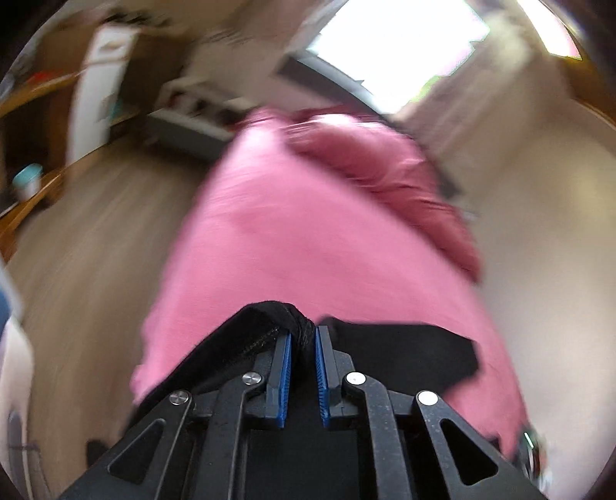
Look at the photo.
Looking at point (415,134) and point (153,344), the one further back is point (415,134).
Point (139,150) is at a depth of 40 inches.
Of point (492,274) and point (260,347), the shallower in depth is point (260,347).
The camera sees point (203,352) at a depth of 5 inches.
The distance from the camera to point (349,346) is 12 inches.
The estimated distance from point (203,352) to point (415,134) is 77 inches.
